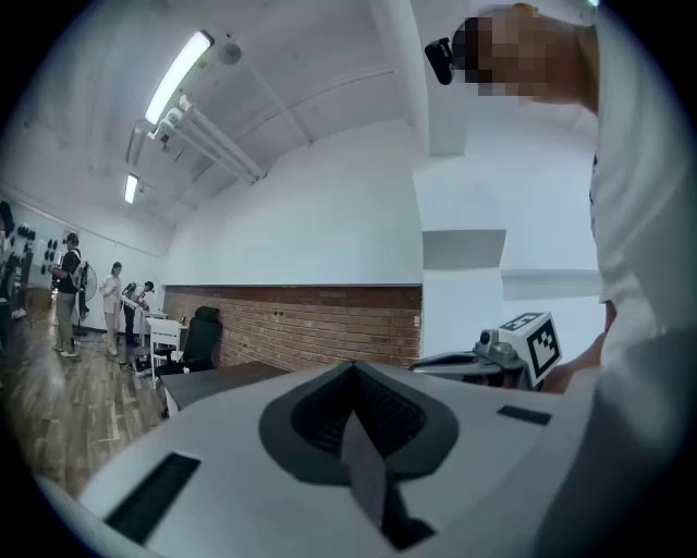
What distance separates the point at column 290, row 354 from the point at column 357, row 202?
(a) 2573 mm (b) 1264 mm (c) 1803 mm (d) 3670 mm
(b) 1264 mm

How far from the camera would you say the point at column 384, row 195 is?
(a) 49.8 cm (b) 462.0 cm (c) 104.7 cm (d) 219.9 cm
(c) 104.7 cm

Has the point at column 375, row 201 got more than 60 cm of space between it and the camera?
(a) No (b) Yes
(b) Yes

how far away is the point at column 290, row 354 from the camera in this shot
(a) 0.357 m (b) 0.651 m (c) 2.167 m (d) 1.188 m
(d) 1.188 m

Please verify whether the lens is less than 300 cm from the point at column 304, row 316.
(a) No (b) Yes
(b) Yes

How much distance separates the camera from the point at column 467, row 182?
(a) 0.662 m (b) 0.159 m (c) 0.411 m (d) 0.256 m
(a) 0.662 m

